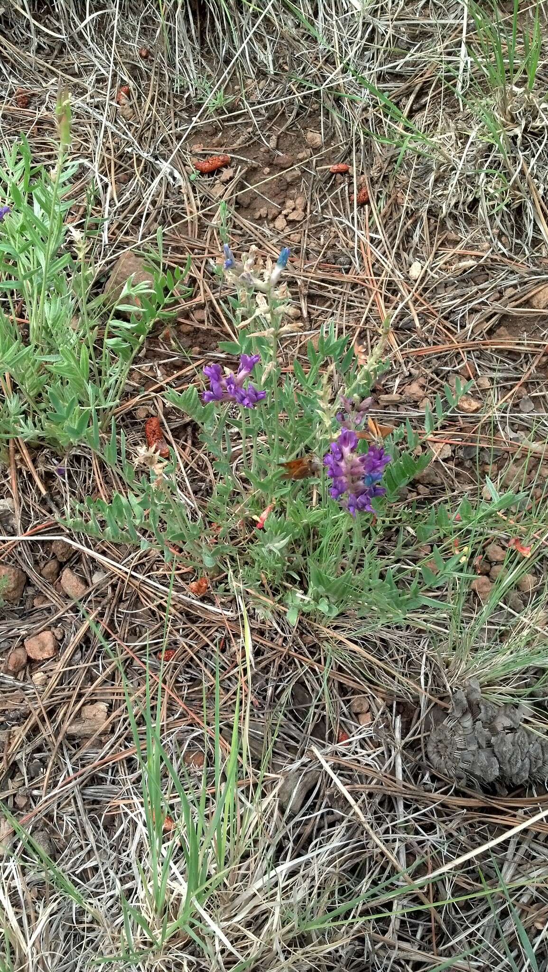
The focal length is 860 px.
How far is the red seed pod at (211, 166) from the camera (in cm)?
58.8
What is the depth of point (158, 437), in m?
0.508
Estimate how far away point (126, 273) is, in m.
0.547
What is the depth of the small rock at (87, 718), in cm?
43.7
